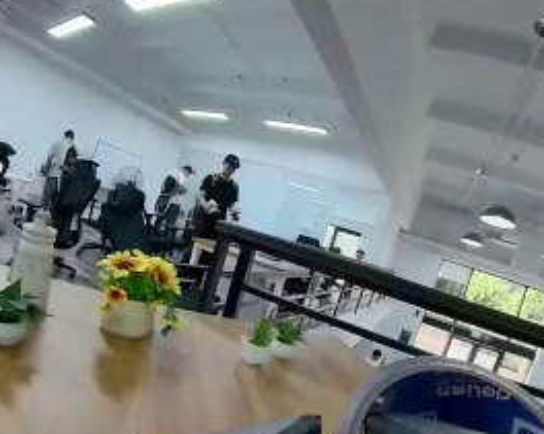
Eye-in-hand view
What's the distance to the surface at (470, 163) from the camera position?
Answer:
Its depth is about 4.59m.
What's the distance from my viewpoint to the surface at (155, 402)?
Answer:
That's 0.40m.
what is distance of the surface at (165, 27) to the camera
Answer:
Around 4.23m.
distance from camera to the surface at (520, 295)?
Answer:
The camera is 4.57m from the surface at (520, 295).
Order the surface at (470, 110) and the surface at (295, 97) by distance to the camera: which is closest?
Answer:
The surface at (470, 110) is closest.
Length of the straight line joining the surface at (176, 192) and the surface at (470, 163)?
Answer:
~4.95m
